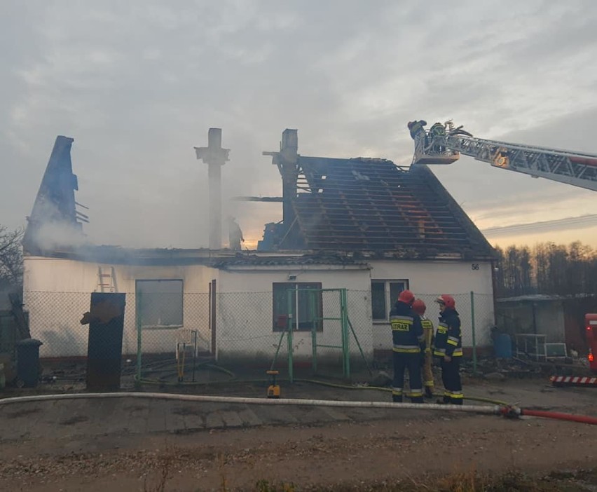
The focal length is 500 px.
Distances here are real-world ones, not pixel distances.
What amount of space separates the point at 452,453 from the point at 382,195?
43.6 feet

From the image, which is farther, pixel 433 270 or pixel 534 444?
pixel 433 270

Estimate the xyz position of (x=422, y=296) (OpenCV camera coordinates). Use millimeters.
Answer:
(3665, 1497, 14594)

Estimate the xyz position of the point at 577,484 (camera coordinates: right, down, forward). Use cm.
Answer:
(266, 228, 474)

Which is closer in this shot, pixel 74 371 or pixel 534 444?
pixel 534 444

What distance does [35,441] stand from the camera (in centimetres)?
595

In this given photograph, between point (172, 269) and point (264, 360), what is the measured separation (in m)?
4.15

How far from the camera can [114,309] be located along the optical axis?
360 inches

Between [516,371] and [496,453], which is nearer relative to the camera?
[496,453]

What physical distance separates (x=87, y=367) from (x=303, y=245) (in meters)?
8.25

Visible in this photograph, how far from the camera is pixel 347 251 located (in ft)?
48.2

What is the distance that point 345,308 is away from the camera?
10.8 m

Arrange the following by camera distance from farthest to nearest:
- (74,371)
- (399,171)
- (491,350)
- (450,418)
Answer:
(399,171) > (491,350) > (74,371) > (450,418)

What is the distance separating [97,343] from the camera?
354 inches

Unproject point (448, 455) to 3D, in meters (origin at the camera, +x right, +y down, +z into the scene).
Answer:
(1.65, 2.31, 5.45)

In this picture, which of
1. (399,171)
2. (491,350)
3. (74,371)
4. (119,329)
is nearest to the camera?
(119,329)

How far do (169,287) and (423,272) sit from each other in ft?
24.8

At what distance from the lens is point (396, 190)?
61.2ft

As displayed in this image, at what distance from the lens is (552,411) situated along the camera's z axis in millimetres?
8016

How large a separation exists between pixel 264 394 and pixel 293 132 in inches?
531

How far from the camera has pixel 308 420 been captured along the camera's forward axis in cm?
708

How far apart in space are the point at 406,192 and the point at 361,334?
7597mm

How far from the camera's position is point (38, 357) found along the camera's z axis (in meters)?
9.52
